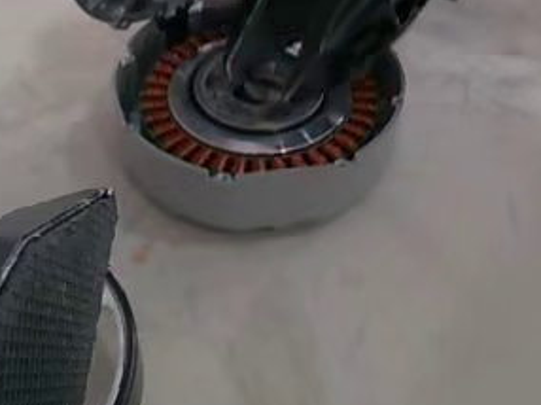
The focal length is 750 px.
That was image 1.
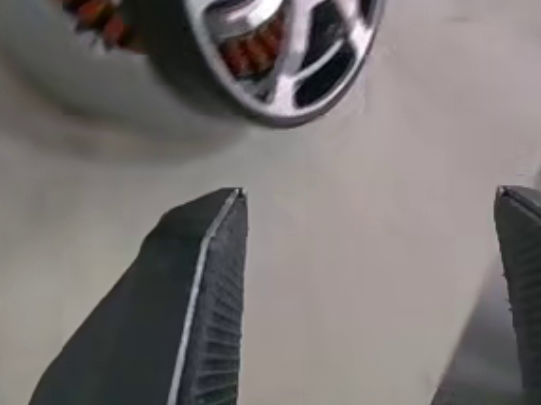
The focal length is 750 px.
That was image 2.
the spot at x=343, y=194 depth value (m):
0.216
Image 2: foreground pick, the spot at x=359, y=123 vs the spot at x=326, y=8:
spot at x=326, y=8
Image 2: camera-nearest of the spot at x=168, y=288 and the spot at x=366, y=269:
spot at x=168, y=288
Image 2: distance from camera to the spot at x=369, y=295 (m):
0.208
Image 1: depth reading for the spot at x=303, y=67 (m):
0.222
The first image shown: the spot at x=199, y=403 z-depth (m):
0.200
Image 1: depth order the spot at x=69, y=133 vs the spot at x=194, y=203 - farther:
spot at x=69, y=133
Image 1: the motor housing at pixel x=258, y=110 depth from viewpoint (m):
0.237
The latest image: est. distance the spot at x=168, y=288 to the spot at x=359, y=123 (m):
0.161
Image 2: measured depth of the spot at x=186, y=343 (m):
0.070
